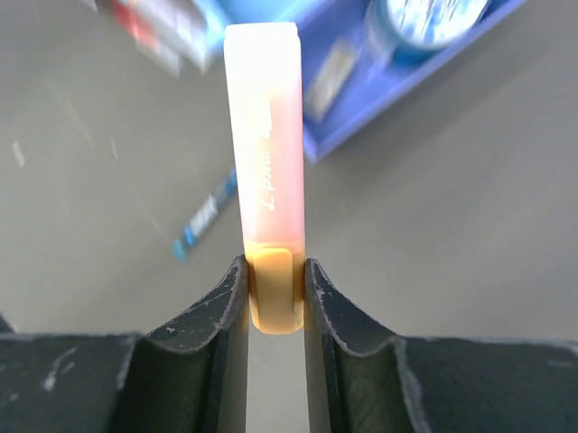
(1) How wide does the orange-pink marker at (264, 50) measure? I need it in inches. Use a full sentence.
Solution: The span of the orange-pink marker at (264, 50) from edge to edge is 0.9 inches.
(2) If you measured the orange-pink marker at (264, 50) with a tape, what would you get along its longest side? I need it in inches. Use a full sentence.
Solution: Based on the photo, the length of the orange-pink marker at (264, 50) is estimated at 4.4 inches.
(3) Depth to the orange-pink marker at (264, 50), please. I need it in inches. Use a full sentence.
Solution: The camera is separated from the orange-pink marker at (264, 50) by 4.0 inches.
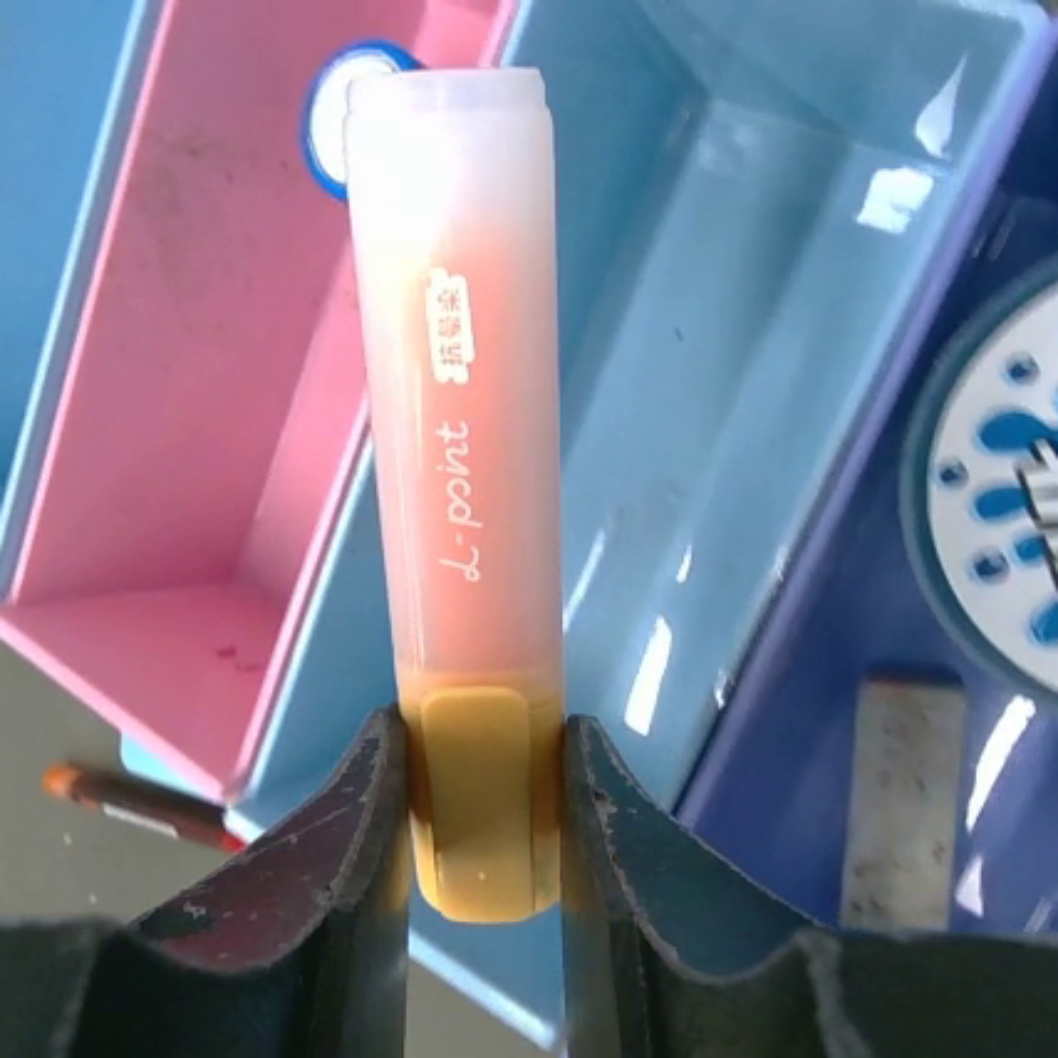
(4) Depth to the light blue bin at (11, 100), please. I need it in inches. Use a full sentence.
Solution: The camera is separated from the light blue bin at (11, 100) by 9.3 inches.
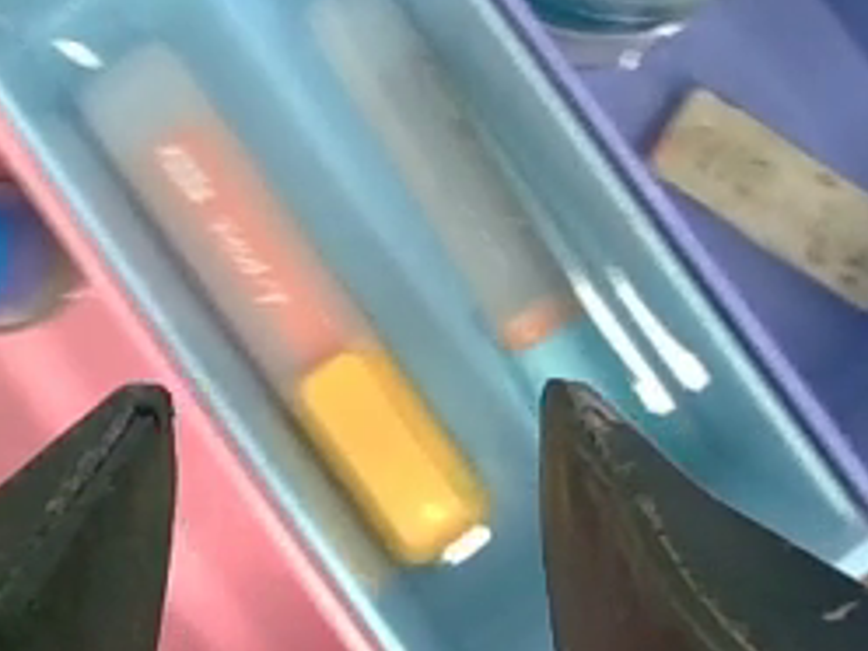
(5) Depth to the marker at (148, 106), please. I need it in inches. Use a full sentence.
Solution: The camera is separated from the marker at (148, 106) by 10.8 inches.
